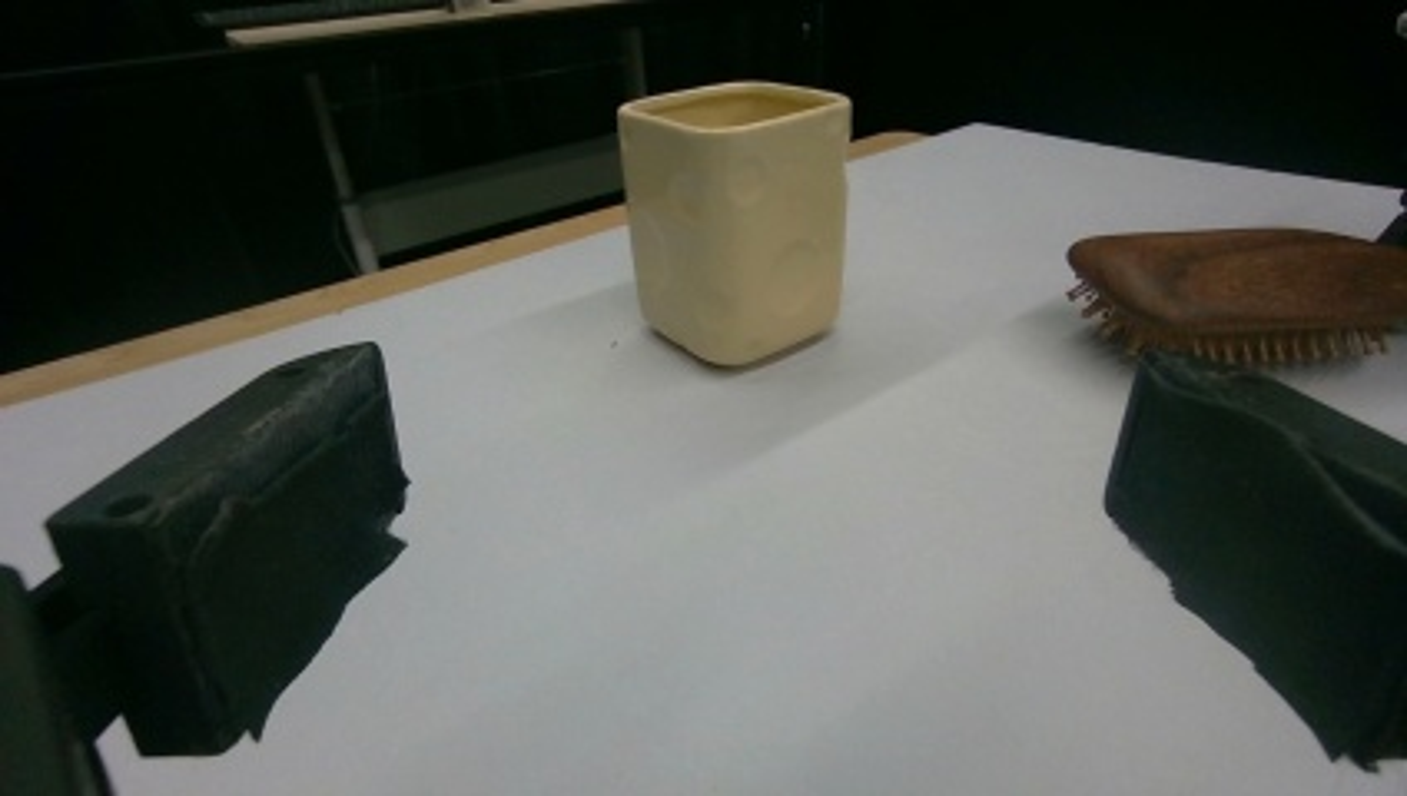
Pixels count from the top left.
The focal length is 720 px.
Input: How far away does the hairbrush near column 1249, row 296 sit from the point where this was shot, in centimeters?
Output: 31.0 centimeters
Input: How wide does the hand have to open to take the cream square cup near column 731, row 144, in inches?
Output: 3.9 inches
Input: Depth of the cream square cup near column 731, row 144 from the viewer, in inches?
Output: 10.8 inches
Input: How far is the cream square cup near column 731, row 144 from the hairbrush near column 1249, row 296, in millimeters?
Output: 235 millimeters
